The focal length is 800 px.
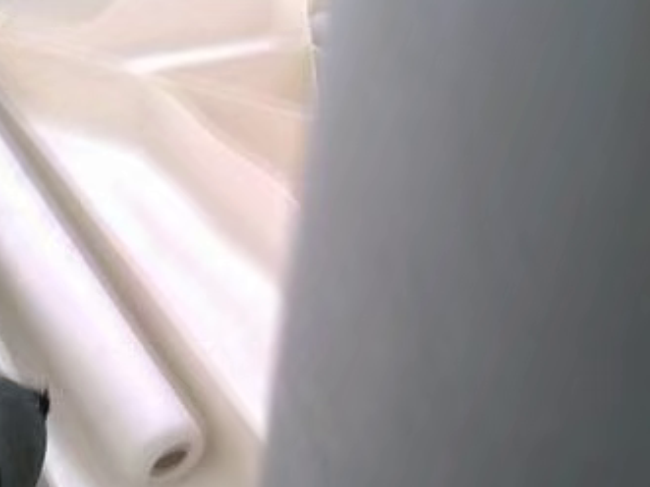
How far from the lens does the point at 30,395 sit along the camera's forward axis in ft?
0.31

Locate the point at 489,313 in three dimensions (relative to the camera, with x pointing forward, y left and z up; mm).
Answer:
(88, -17, -8)

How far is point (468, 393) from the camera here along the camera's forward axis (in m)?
0.08

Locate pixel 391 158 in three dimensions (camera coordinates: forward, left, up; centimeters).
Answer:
(9.2, -0.7, 0.9)

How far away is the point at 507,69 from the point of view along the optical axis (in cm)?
7.8

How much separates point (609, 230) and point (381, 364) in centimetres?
3.5

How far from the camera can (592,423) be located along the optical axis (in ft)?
0.23

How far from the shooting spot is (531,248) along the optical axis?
7.4 cm

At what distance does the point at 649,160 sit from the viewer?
6.6 centimetres

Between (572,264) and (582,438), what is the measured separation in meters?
0.01

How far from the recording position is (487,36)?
0.08 m

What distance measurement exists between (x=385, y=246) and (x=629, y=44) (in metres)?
0.04

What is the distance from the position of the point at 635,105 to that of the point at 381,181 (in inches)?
1.17

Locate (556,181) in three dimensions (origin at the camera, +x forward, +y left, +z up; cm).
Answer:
(7.3, -2.0, 0.5)

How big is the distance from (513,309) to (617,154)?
0.64 inches

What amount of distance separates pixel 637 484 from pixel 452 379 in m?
0.03

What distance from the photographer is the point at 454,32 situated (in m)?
0.08

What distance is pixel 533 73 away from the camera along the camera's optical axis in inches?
2.95
